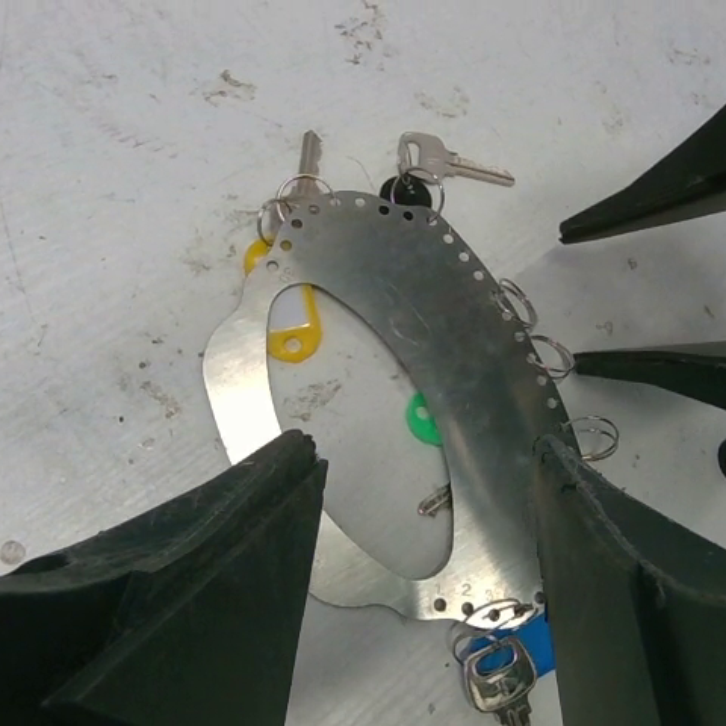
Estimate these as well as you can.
Is the black key near (413,195) located at a straight-line distance greater than 22 cm from the gripper's fingertips?
a) No
b) Yes
-> a)
Toward the black key near (413,195), how far does the silver key near (436,159) need to go in each camera direction: left/right, up/down, forward/back? In cm, please.
-> Left by 0.9 cm, then down by 1.9 cm, then back by 1.1 cm
